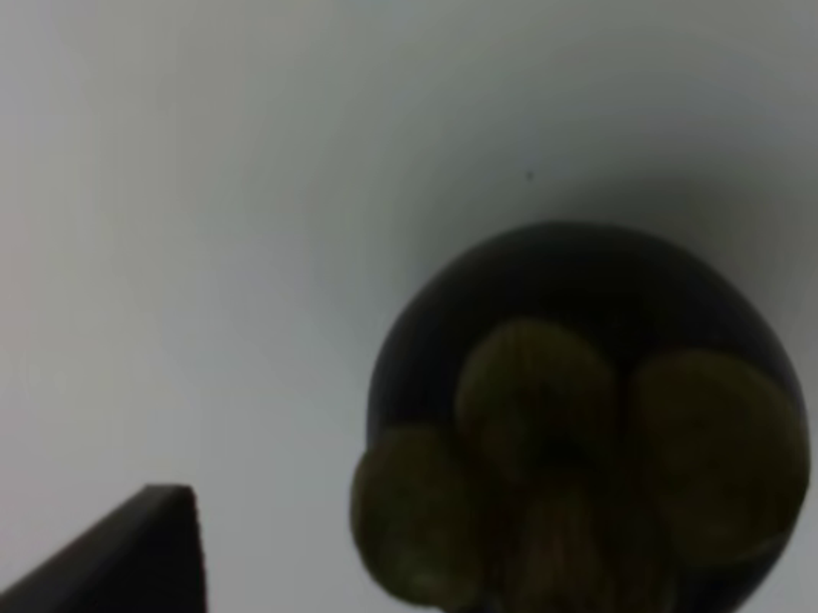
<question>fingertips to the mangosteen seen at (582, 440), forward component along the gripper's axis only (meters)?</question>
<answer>0.010 meters ahead.</answer>
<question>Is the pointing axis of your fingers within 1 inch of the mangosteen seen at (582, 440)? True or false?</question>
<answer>true</answer>
